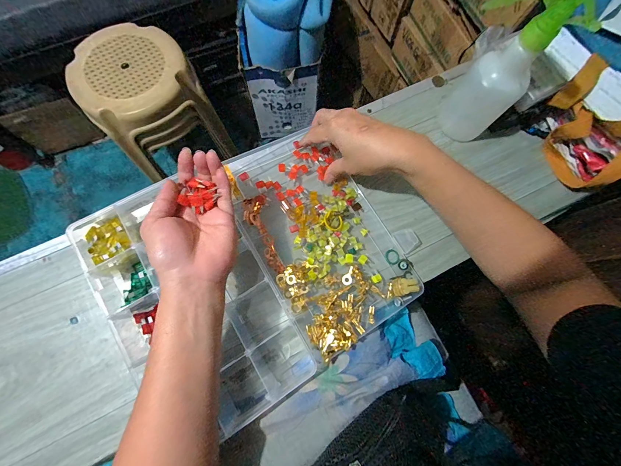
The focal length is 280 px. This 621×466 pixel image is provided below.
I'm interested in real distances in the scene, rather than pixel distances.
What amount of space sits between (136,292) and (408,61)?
847mm

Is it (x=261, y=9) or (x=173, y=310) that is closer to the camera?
(x=173, y=310)

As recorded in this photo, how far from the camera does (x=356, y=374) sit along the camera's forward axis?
0.322 metres

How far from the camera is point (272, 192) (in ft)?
1.197

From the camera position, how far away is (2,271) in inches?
13.80

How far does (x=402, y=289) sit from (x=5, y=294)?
1.612ft

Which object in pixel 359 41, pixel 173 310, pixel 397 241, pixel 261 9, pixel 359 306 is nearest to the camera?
pixel 173 310

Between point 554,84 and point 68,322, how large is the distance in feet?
2.221

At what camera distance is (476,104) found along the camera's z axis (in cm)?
36.0

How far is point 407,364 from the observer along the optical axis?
1.148 feet

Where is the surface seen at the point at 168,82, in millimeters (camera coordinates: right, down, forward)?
(-383, -409, 756)

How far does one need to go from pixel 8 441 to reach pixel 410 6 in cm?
106.9

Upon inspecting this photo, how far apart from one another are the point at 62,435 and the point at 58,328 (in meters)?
0.116

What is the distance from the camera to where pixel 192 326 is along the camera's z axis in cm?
24.2

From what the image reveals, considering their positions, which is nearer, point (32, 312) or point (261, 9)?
point (32, 312)

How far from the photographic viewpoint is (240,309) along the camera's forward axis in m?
0.351

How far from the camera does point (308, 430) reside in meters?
0.307

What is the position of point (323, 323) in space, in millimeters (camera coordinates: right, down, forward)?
(15, 105, 321)

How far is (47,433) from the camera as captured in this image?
0.305 metres

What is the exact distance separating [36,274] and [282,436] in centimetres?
35.7

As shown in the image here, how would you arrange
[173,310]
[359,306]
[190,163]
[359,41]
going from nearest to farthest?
[173,310] < [190,163] < [359,306] < [359,41]

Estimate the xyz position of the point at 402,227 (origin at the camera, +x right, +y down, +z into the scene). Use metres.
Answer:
(0.125, -0.008, 0.378)

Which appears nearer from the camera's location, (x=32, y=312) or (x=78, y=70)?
(x=32, y=312)
